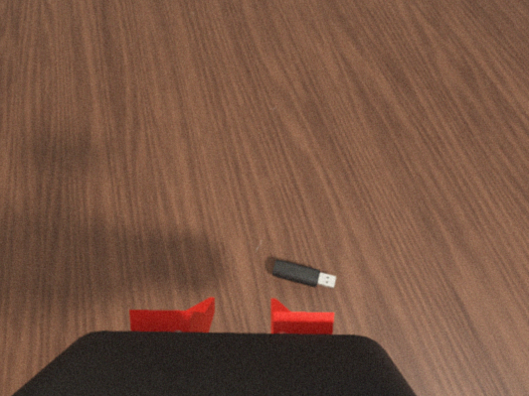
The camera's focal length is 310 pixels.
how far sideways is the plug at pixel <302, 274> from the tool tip right by 3.8 cm
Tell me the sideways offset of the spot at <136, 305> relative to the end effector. left by 8.3 cm
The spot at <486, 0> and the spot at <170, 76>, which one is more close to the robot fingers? the spot at <170, 76>
